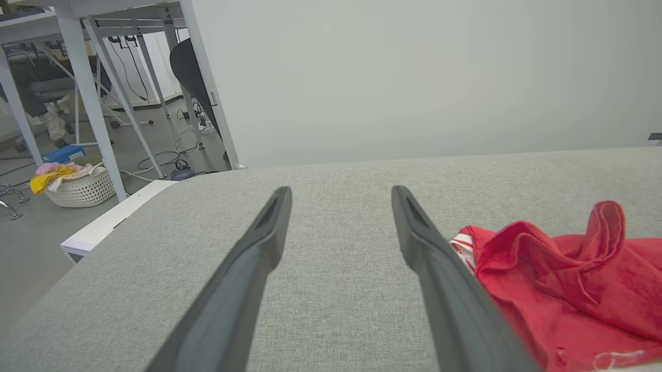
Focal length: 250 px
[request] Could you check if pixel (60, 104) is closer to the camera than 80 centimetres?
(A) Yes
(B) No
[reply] B
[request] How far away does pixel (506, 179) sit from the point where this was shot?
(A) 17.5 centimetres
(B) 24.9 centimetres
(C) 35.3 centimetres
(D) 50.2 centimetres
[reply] C
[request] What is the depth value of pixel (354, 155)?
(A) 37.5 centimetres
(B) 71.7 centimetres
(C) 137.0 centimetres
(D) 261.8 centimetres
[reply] B
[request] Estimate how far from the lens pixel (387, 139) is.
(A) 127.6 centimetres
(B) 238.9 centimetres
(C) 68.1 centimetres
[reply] C
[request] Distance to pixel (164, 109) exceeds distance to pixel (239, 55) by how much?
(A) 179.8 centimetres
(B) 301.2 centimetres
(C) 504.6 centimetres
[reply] A
